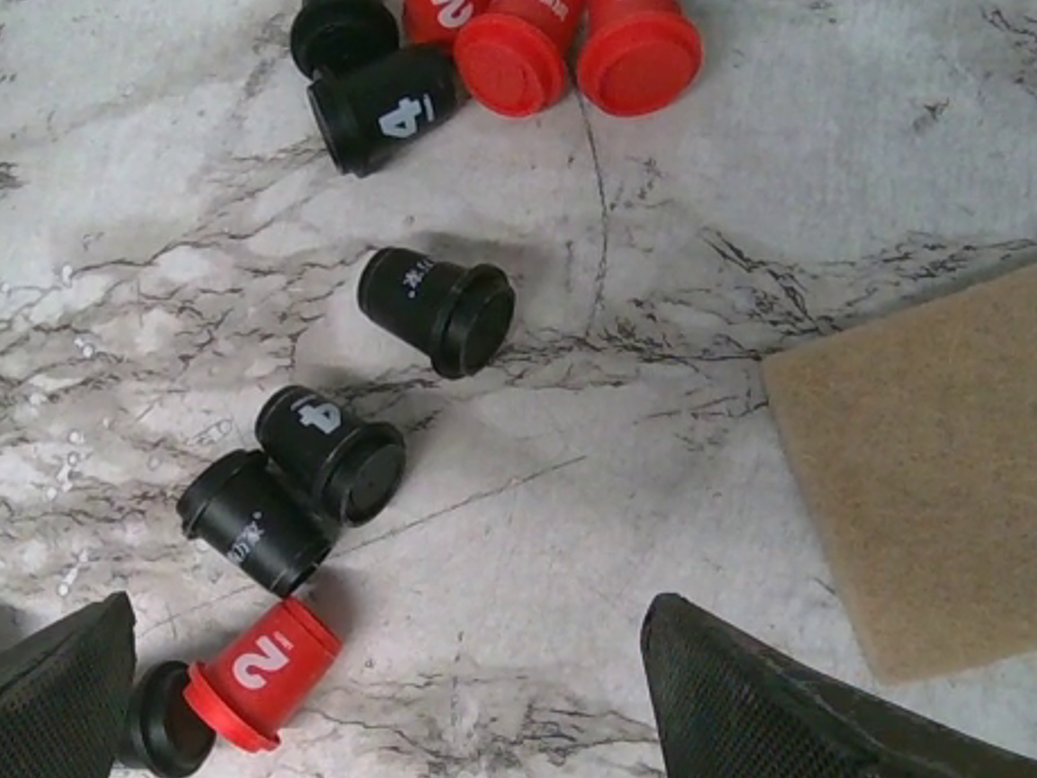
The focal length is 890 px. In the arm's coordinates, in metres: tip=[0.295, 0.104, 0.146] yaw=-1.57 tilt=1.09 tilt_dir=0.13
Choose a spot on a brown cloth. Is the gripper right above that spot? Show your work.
Brown cloth: at (950, 427)
Going straight down, the gripper lands at: (491, 654)
Offset right in the picture: about 0.132 m
Offset up in the picture: about 0.060 m
Picture right, in the arm's axes = (cos(yaw), sin(yaw)) = (cos(-1.57), sin(-1.57)) = (0.001, -1.000)
Picture up, in the arm's axes = (-sin(yaw), cos(yaw)) = (1.000, 0.001)
Move = offset right * picture right + offset up * picture up = 0.132 * (0.001, -1.000) + 0.060 * (1.000, 0.001) = (0.060, -0.132) m
Goal = tip + move = (0.295, 0.104) + (0.060, -0.132) = (0.355, -0.028) m
Distance to move = sqrt(0.060^2 + (-0.132)^2) = 0.145 m
Lined up (within 0.02 m)? 0.145 >= 0.02, so no
